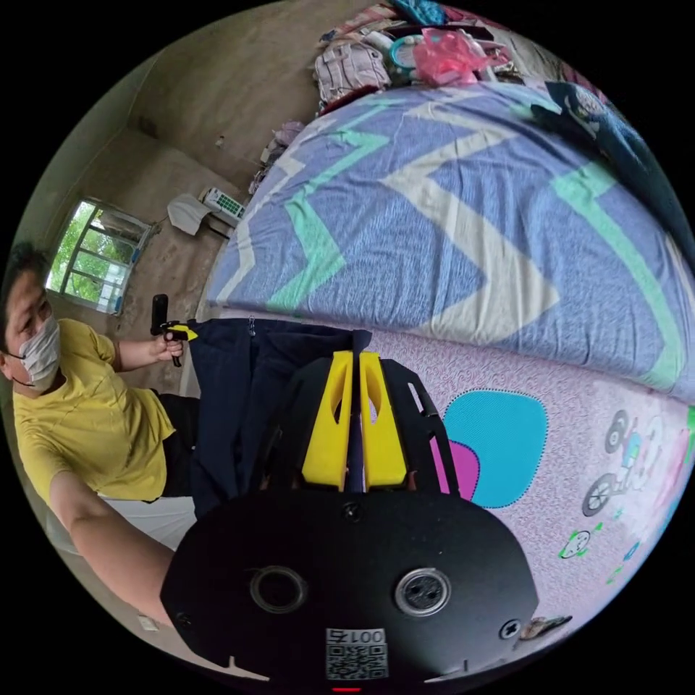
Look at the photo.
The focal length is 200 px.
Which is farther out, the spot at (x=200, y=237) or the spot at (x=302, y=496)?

The spot at (x=200, y=237).

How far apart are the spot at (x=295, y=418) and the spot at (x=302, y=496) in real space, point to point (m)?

0.03 m.

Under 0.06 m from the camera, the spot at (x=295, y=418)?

No.

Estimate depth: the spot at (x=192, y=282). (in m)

2.46 m.

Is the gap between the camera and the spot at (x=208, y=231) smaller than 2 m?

No.

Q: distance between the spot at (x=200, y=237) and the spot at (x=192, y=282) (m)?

0.71 m.

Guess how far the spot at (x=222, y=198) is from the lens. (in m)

2.10 m.

